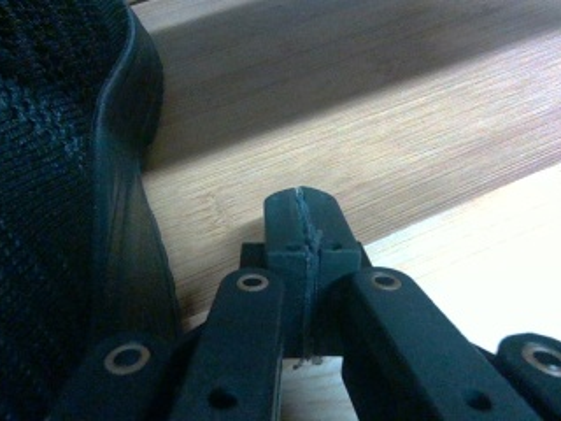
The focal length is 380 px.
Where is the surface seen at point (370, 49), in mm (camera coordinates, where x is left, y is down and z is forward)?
(-39, -70, 168)

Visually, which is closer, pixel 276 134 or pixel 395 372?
pixel 395 372

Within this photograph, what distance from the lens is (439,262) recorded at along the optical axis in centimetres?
11.2

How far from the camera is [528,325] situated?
10.1 centimetres

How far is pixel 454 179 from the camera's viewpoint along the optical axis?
0.418 ft

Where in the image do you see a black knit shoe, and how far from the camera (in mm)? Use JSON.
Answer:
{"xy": [2, 195], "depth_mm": 57}

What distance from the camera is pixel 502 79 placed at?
15.3 cm

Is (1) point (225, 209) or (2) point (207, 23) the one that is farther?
(2) point (207, 23)

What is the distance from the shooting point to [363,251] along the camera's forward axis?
8.4 cm

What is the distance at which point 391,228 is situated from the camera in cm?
11.8

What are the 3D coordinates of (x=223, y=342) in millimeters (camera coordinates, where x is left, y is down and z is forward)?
(9, 20, 56)

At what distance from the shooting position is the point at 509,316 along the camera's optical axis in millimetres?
105

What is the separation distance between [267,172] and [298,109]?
0.033 metres

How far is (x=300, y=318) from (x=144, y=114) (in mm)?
98

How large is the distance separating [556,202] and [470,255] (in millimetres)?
35

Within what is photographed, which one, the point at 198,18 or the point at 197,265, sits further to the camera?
the point at 198,18

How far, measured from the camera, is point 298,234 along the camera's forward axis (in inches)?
3.20

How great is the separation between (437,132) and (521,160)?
28mm
